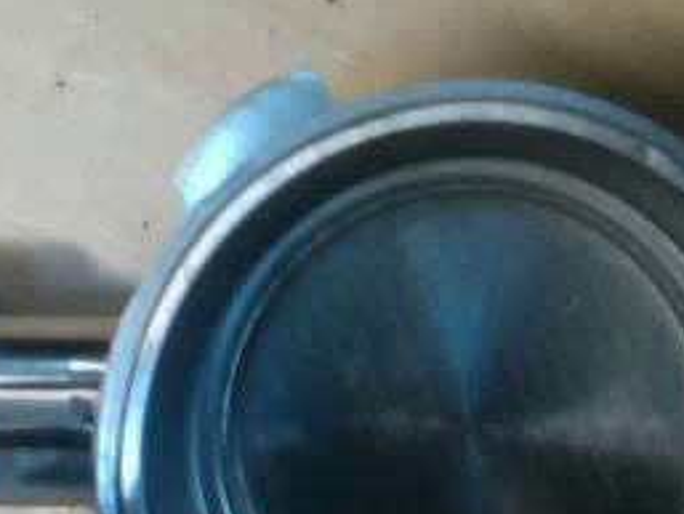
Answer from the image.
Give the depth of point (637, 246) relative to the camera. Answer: About 5.4 inches.
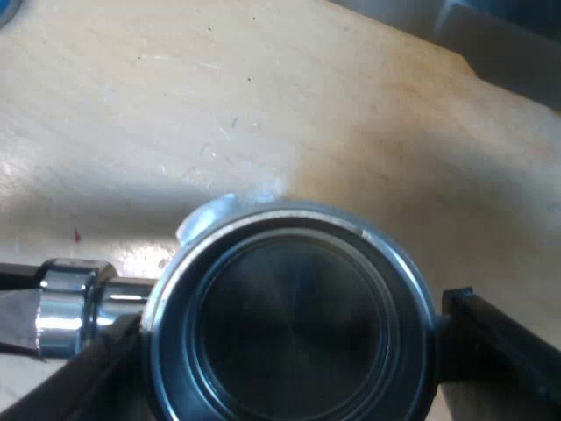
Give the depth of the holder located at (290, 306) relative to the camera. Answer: About 4.8 inches.
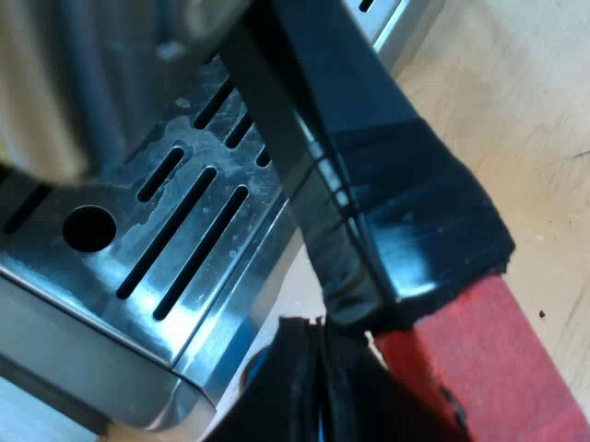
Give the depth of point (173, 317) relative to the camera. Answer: About 8.2 inches.
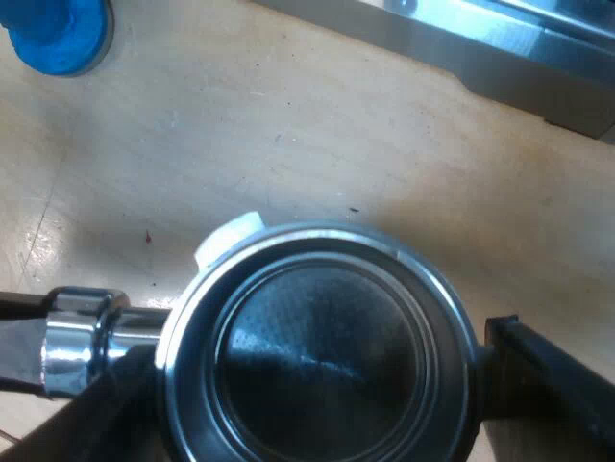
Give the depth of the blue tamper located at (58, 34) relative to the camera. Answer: About 10.8 inches.
